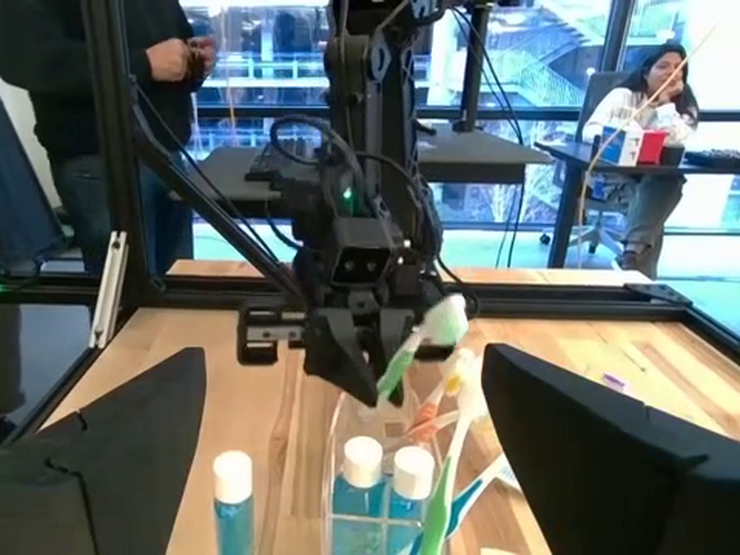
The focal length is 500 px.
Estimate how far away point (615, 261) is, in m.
2.877
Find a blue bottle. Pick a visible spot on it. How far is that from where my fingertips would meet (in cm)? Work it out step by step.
Where the fingertips would meet: pixel (354, 362), depth ~ 10.9 cm
Blue bottle: pixel (359, 484), depth ~ 28.8 cm
Ahead = object depth - fingertip depth = 28.8 - 10.9 = 17.9 cm
Right of the fingertips ~ 2.1 cm
Down from the fingertips ~ 10.2 cm
Total distance = sqrt(ahead**2 + right**2 + down**2) = sqrt(17.9**2 + 2.1**2 + 10.2**2) = 20.7 cm
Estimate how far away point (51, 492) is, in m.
0.051
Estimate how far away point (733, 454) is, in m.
0.061
